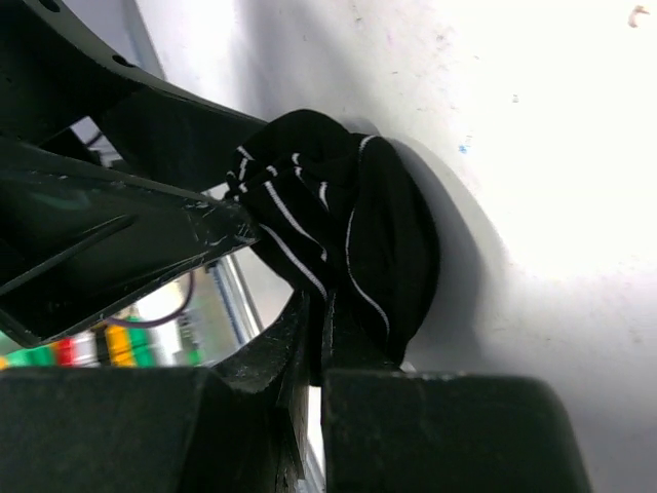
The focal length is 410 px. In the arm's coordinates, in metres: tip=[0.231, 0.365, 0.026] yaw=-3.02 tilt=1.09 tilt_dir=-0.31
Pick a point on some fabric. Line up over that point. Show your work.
Fabric: at (341, 211)
Spot straight below the gripper: (356, 283)
Offset right in the picture ≈ 0.013 m, ignoring height (the point only appears left of the landing spot because of the viewpoint)
Offset up in the picture ≈ 0.038 m
Picture right, in the arm's axes = (cos(yaw), sin(yaw)) = (cos(-3.02), sin(-3.02)) = (-0.993, -0.121)
Picture up, in the arm's axes = (-sin(yaw), cos(yaw)) = (0.121, -0.993)
Move = offset right × picture right + offset up × picture up = 0.013 × (-0.993, -0.121) + 0.038 × (0.121, -0.993) = (-0.008, -0.039) m
Target = tip + move = (0.231, 0.365) + (-0.008, -0.039) = (0.223, 0.326) m
Distance to move = √((-0.008)² + (-0.039)²) = 0.040 m
Lined up before the move (within 0.02 m)? 0.040 ≥ 0.02, so no
